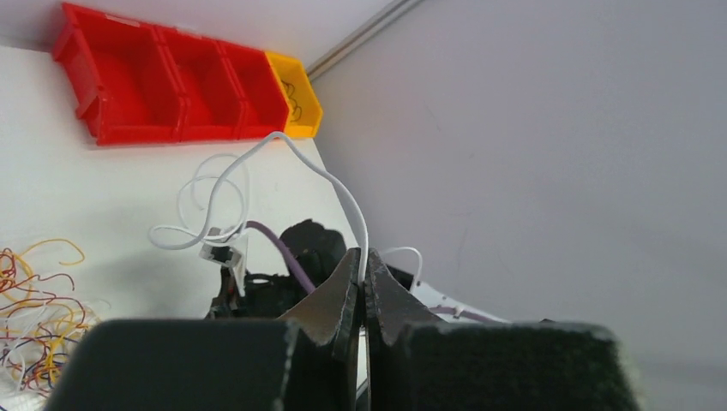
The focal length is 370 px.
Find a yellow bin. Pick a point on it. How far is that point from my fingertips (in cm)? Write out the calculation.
Where the fingertips would meet: pixel (364, 252), depth ≈ 14.9 cm
Yellow bin: pixel (306, 111), depth ≈ 87.5 cm
Forward = object depth − fingertip depth = 87.5 − 14.9 = 72.6 cm
Right of the fingertips ≈ -14.6 cm
Down from the fingertips ≈ -24.3 cm
Total distance = √(forward² + right² + down²) = √(72.6² + (-14.6)² + (-24.3)²) = 77.9 cm
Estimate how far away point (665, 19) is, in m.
0.61
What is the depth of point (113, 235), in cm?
50.1
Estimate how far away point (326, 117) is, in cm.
98.3
